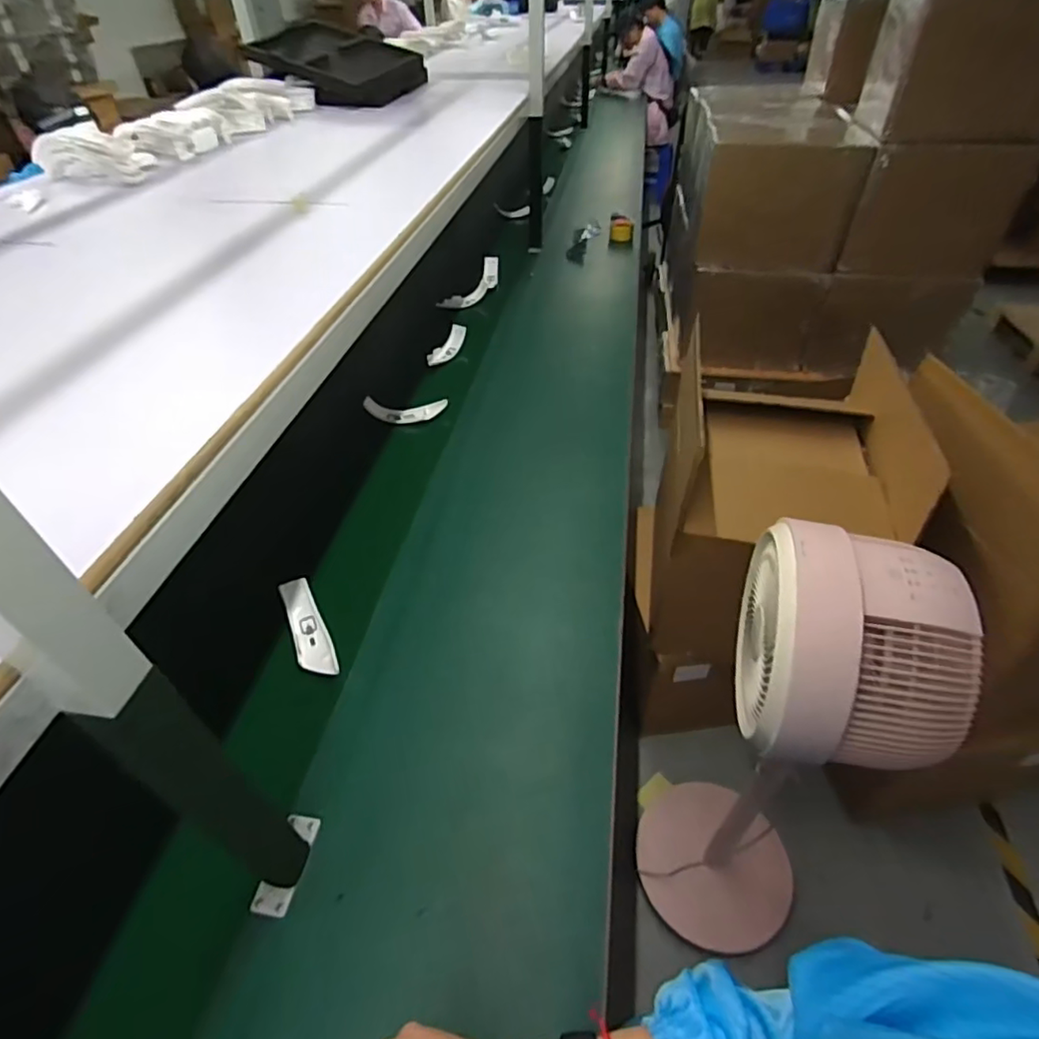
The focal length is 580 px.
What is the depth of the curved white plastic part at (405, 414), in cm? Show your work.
Edges: (363, 405), (446, 408)
True size ~ 19.4 cm
Apparent size = sqrt((446 - 363)**2 + (408 - 405)**2) = 83 px
Distance = focal length * true size / apparent size = 580 * 19.4 / 83 = 135.6 cm
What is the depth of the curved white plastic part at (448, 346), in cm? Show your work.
Edges: (465, 326), (431, 367)
True size ~ 14.5 cm
Apparent size = sqrt((465 - 431)**2 + (367 - 326)**2) = 53 px
Distance = focal length * true size / apparent size = 580 * 14.5 / 53 = 158.7 cm
